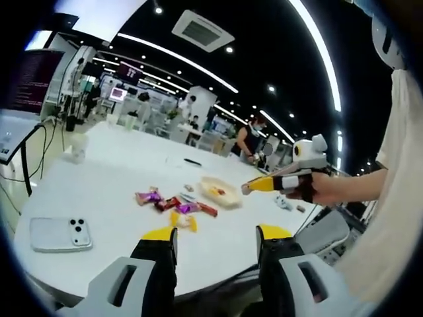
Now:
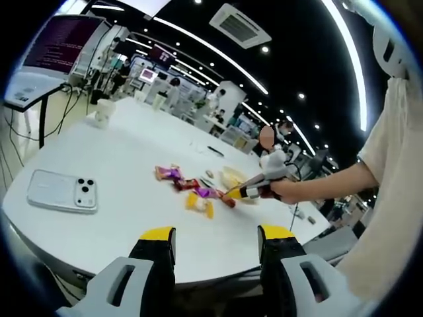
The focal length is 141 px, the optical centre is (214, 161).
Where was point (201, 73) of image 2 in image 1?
[170, 82]
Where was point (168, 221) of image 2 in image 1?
hidden
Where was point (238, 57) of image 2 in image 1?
[204, 62]
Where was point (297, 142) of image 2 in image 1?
[275, 134]
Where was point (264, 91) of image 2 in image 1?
[234, 90]
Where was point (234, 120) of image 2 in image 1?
[208, 124]
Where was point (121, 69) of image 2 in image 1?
[91, 91]
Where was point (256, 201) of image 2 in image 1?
[240, 203]
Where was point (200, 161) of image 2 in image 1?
[178, 176]
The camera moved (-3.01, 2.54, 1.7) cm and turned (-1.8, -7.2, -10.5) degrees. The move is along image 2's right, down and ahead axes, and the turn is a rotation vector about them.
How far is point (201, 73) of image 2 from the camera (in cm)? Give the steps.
In image 1: (170, 82)
Lens distortion: too large to triangulate
Estimated depth ~ 479.3 cm
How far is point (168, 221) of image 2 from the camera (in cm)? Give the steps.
In image 1: hidden, so can't triangulate
Estimated depth ~ 24.2 cm
